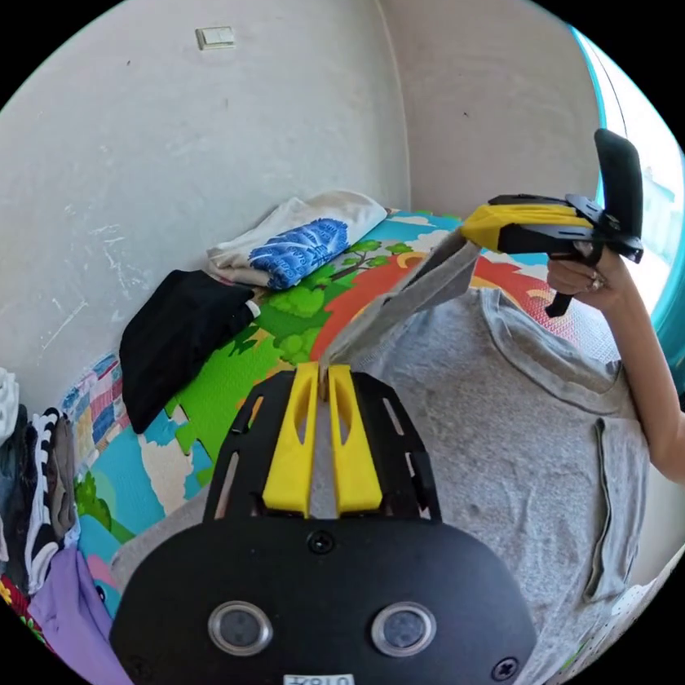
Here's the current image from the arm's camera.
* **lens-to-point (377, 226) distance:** 58.4 centimetres.
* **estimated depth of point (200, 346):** 30.1 centimetres.
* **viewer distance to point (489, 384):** 23.0 centimetres.
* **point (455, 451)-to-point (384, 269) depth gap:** 23.5 centimetres.
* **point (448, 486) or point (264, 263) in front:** Point (448, 486).
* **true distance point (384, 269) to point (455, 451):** 33.8 centimetres.
